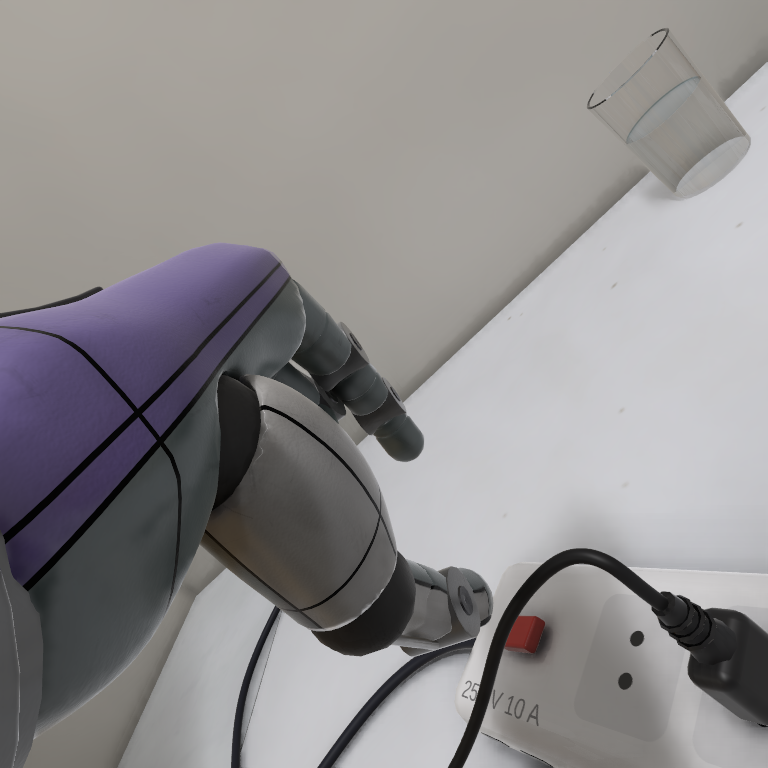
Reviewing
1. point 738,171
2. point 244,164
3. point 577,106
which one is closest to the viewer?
point 738,171

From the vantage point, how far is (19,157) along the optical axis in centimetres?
60.2

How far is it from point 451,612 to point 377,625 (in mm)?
32

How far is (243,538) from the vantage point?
90 millimetres

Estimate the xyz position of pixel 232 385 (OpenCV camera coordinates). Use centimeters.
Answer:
(-2.4, 0.0, 9.2)

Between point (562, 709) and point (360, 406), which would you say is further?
point (562, 709)

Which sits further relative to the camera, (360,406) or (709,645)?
(360,406)

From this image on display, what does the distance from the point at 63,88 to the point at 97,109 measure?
0.113 ft

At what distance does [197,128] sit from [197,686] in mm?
567

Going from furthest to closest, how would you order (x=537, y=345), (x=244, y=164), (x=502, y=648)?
(x=244, y=164) → (x=537, y=345) → (x=502, y=648)

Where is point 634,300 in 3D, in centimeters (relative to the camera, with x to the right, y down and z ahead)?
(17.5, -5.8, 41.5)

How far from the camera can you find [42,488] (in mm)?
58

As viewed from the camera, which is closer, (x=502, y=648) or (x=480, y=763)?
(x=502, y=648)

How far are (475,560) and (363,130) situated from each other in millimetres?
406

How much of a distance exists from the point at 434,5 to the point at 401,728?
0.546m

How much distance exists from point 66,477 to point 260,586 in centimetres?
4.7

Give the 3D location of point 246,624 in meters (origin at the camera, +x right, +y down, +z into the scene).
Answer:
(-0.145, 0.253, 0.622)

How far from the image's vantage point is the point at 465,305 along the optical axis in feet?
2.086

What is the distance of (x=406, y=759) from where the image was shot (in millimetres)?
305

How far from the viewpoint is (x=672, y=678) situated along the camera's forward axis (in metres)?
0.188

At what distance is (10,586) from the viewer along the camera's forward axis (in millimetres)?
53

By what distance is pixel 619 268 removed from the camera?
0.463 meters

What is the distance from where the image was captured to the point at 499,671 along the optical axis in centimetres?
24.9
